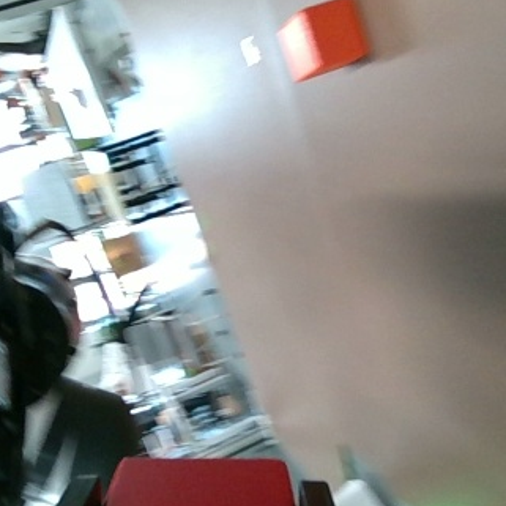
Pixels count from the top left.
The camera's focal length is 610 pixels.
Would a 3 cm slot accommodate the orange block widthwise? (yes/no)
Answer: no
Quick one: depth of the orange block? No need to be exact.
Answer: about 48 cm
